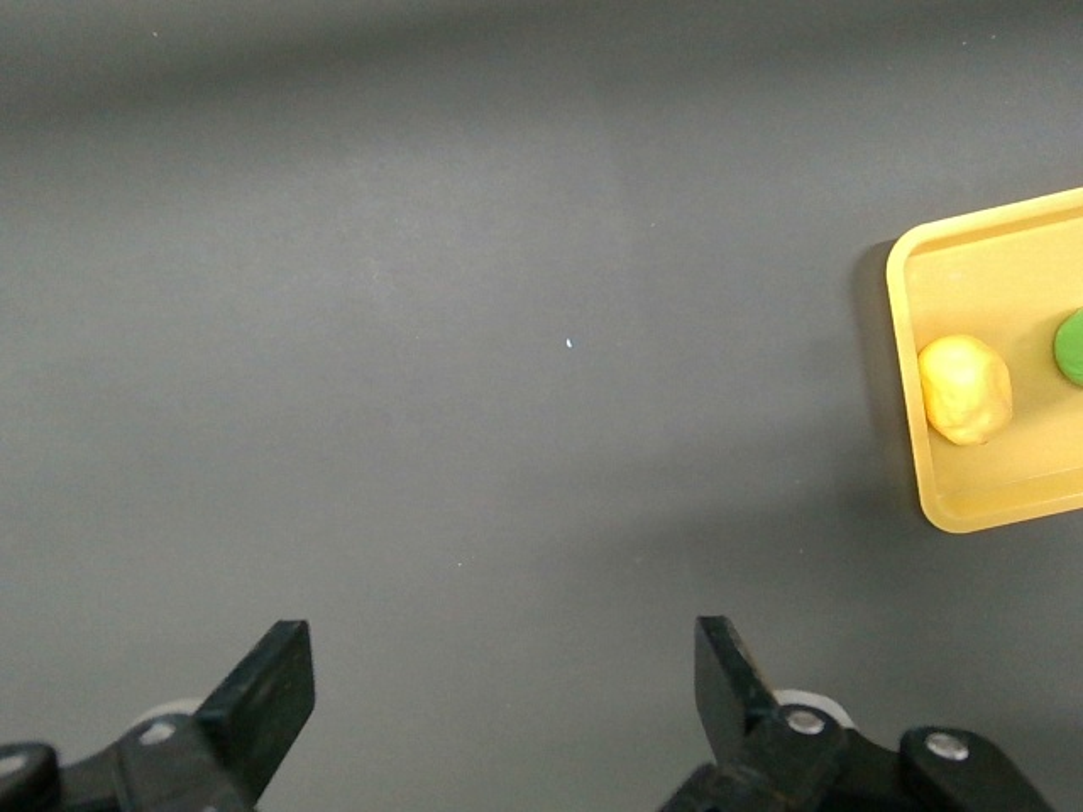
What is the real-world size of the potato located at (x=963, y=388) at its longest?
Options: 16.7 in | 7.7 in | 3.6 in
3.6 in
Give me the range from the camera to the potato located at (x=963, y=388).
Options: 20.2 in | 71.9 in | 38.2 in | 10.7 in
20.2 in
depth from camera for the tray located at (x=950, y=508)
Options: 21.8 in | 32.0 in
21.8 in
